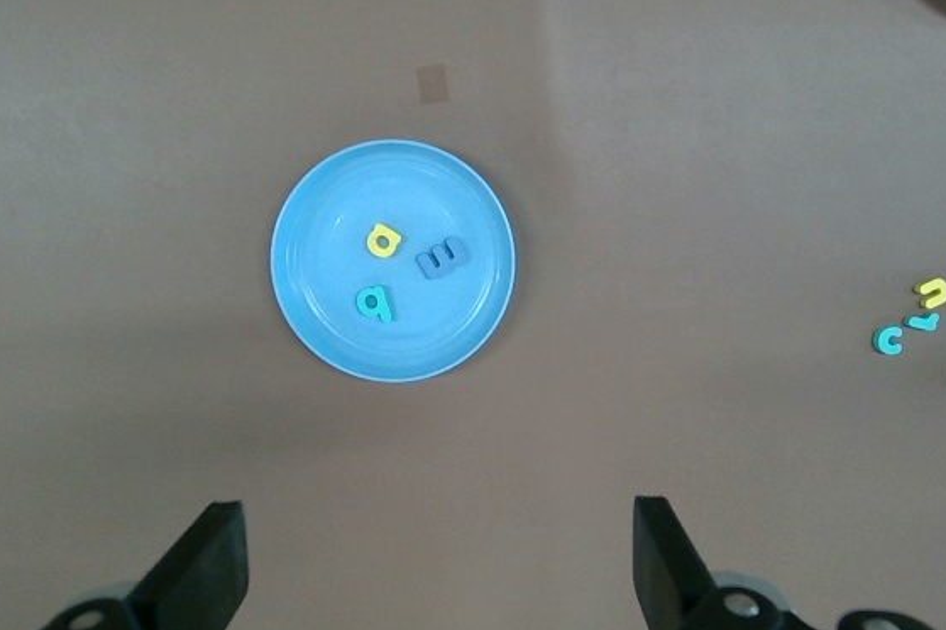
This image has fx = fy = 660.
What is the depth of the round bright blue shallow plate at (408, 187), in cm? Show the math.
Physical size ≈ 19.7 cm
Edges: (307, 174), (478, 346)
Size in pixels = √((478 - 307)² + (346 - 174)²) = 243 px
Depth = focal length × physical size / size in pixels = 660 × 19.7 / 243 = 53.5 cm
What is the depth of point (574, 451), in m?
0.581
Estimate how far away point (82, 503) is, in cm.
57.0
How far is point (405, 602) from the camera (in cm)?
59.1
